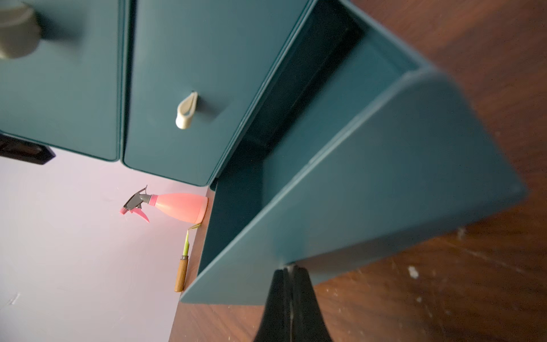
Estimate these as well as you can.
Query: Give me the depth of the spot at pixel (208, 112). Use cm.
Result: About 13.5 cm.
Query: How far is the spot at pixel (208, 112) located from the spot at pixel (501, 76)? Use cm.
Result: About 15.7 cm.
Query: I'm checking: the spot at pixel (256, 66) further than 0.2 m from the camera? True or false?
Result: False.
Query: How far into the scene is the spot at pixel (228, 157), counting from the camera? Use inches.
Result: About 6.7 in.
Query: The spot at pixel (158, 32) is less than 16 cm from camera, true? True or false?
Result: True.
